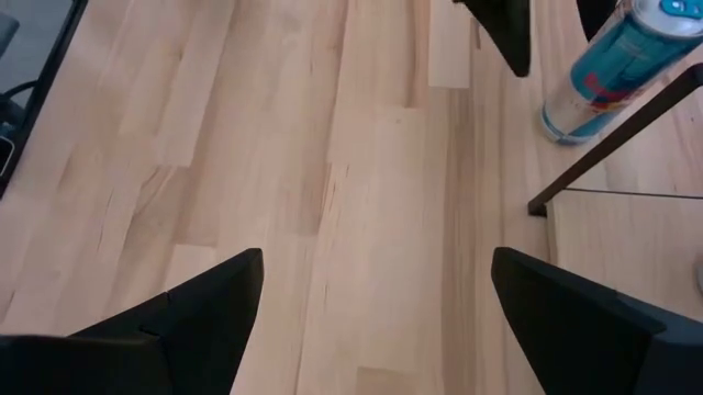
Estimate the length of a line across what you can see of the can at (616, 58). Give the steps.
Physical size: about 5.1 cm
Edges: (596, 35), (643, 89)
Apparent size = sqrt((643 - 596)^2 + (89 - 35)^2) = 72 px
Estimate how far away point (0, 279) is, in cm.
33.2
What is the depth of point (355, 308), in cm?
29.7
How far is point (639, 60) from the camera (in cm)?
22.6
